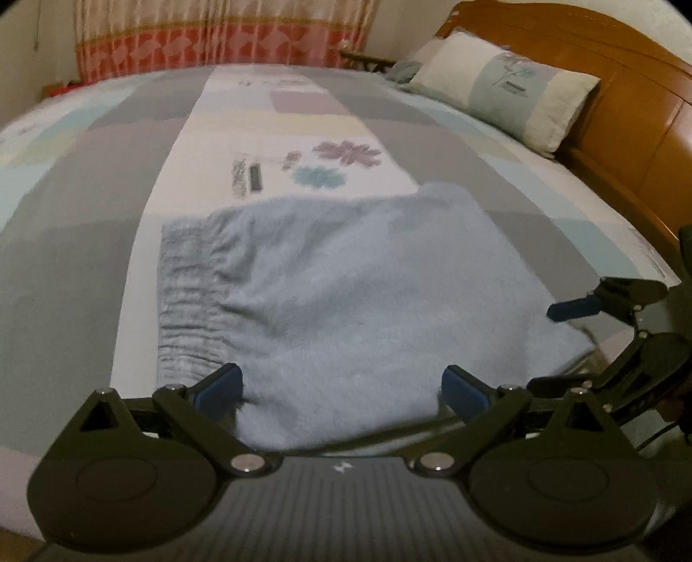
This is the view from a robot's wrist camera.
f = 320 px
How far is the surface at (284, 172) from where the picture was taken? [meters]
~0.382 m
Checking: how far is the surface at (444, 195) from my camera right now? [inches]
~14.5 in
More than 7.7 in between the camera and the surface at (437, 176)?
yes
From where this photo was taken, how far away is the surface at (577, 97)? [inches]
~25.6 in
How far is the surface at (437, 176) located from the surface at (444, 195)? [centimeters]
~11.0 cm
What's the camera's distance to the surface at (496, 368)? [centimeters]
~19.3 cm
